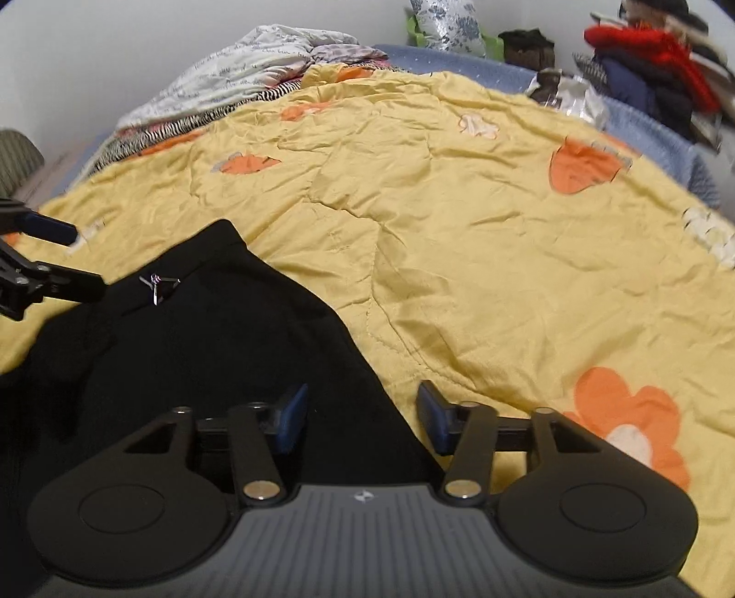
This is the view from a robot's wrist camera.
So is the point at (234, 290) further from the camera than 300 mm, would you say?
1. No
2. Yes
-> 1.
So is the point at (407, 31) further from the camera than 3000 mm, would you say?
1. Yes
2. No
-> 2.
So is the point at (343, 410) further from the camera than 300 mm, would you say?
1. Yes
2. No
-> 2.
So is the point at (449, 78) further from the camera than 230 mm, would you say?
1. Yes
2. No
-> 1.
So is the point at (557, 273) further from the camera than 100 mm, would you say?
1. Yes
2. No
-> 1.
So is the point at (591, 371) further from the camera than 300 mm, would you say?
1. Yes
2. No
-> 2.
